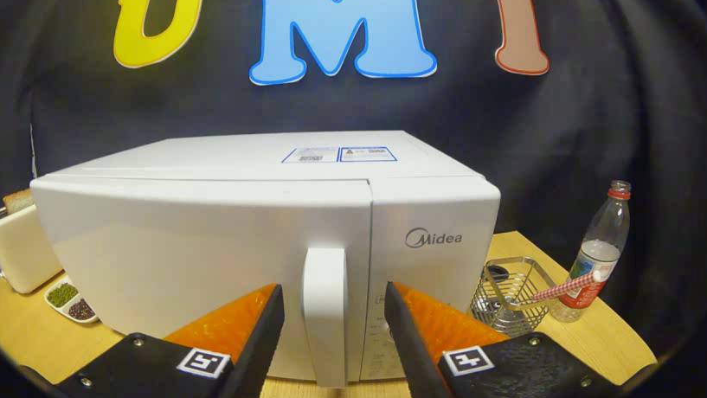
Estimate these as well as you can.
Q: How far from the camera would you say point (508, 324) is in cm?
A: I'd say 24.0 cm.
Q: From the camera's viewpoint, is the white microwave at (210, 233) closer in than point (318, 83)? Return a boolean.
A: True
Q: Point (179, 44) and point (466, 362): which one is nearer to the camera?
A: Point (466, 362), it seems.
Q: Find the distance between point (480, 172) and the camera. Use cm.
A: 46.4 cm from the camera.
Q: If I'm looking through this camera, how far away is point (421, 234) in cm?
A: 13.0 cm, roughly.
